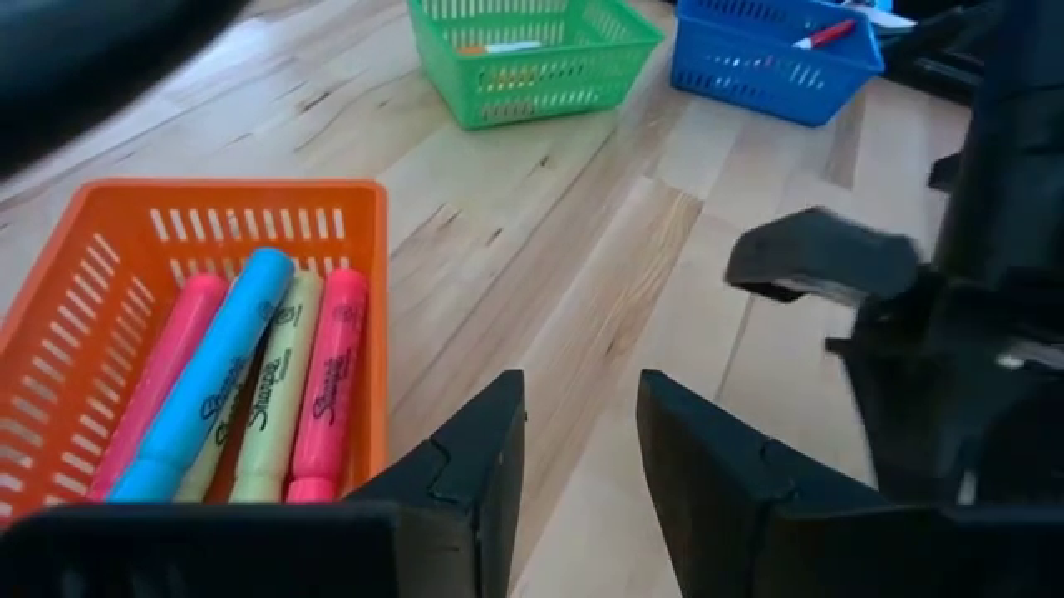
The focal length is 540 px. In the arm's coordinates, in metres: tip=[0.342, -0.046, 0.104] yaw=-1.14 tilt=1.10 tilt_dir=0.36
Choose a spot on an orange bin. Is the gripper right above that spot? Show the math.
Orange bin: at (153, 231)
Going straight down, the gripper lands at: (525, 571)
Gap right in the picture ~ -0.158 m
Gap up in the picture ~ 0.109 m
Picture right, in the arm's axes = (cos(yaw), sin(yaw)) = (cos(-1.14), sin(-1.14)) = (0.418, -0.909)
Picture up, in the arm's axes = (-sin(yaw), cos(yaw)) = (0.909, 0.418)
Move = gap right * picture right + gap up * picture up = -0.158 * (0.418, -0.909) + 0.109 * (0.909, 0.418) = (0.033, 0.189) m
New position = tip + move = (0.342, -0.046) + (0.033, 0.189) = (0.375, 0.143) m
Distance to move = sqrt(0.033**2 + 0.189**2) = 0.192 m
Lined up (within 0.02 m)? 0.192 >= 0.02, so no
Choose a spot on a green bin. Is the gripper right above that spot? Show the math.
Green bin: at (567, 77)
Going straight down, the gripper lands at: (525, 571)
Gap right in the picture ~ 0.019 m
Gap up in the picture ~ 0.287 m
Picture right, in the arm's axes = (cos(yaw), sin(yaw)) = (cos(-1.14), sin(-1.14)) = (0.418, -0.909)
Picture up, in the arm's axes = (-sin(yaw), cos(yaw)) = (0.909, 0.418)
Move = gap right * picture right + gap up * picture up = 0.019 * (0.418, -0.909) + 0.287 * (0.909, 0.418) = (0.269, 0.103) m
New position = tip + move = (0.342, -0.046) + (0.269, 0.103) = (0.611, 0.057) m
Distance to move = sqrt(0.269**2 + 0.103**2) = 0.288 m
Lined up (within 0.02 m)? 0.288 >= 0.02, so no
